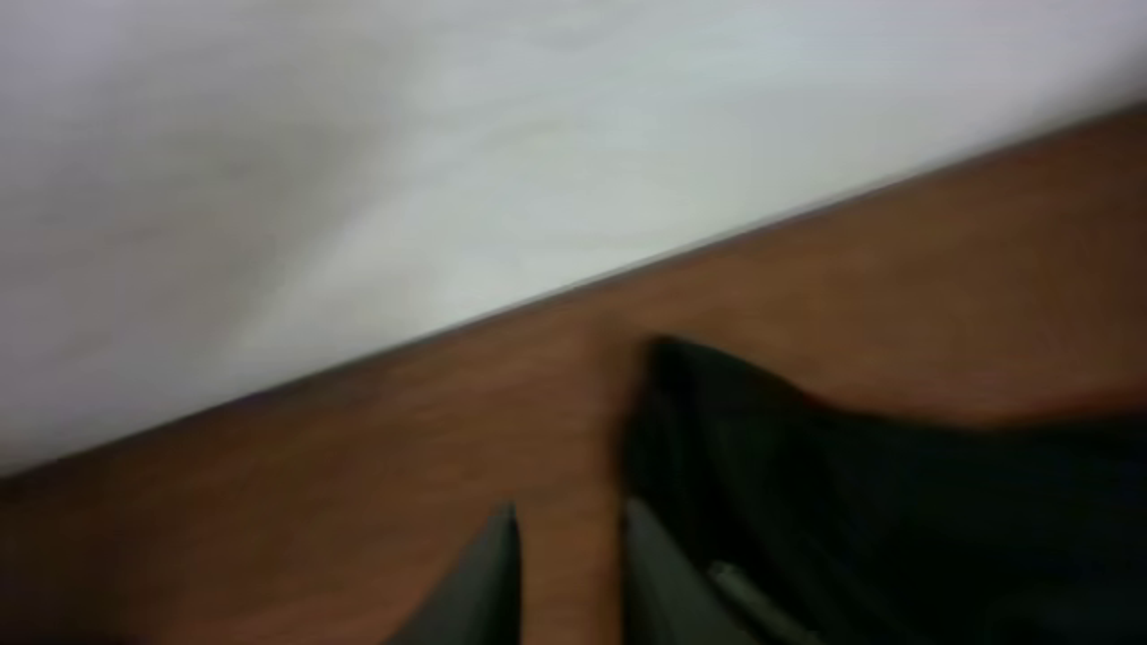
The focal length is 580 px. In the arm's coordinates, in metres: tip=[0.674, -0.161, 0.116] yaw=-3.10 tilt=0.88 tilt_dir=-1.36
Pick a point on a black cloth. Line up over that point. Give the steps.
Black cloth: pixel (922, 534)
Spot straight below the gripper: (636, 552)
Offset right in the picture ≈ 0.092 m
Offset up in the picture ≈ 0.005 m
Picture right, in the arm's axes = (cos(yaw), sin(yaw)) = (cos(-3.10), sin(-3.10)) = (-0.999, -0.042)
Picture up, in the arm's axes = (-sin(yaw), cos(yaw)) = (0.042, -0.999)
Move = offset right × picture right + offset up × picture up = 0.092 × (-0.999, -0.042) + 0.005 × (0.042, -0.999) = (-0.092, -0.009) m
Target = tip + move = (0.674, -0.161) + (-0.092, -0.009) = (0.582, -0.170) m
Distance to move = √((-0.092)² + (-0.009)²) = 0.092 m
Already lined up (within 0.02 m)? 0.092 ≥ 0.02, so no
